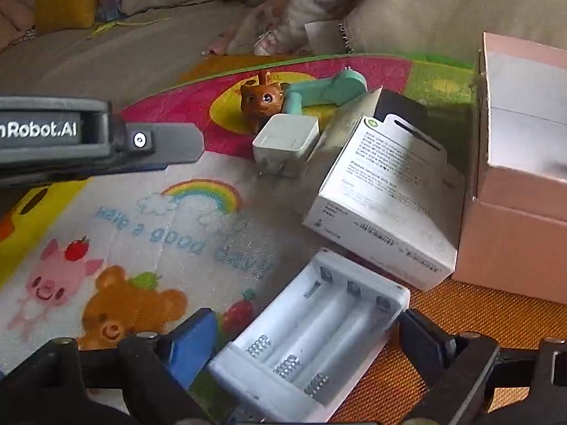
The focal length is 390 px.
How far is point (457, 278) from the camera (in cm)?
17.7
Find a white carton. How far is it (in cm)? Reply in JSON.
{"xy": [389, 200], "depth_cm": 17.6}
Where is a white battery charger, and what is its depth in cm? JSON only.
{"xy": [297, 361], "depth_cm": 12.9}
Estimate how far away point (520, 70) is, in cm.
26.2
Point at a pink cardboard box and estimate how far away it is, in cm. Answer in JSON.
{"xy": [548, 235], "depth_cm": 13.8}
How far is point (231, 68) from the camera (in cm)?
40.8
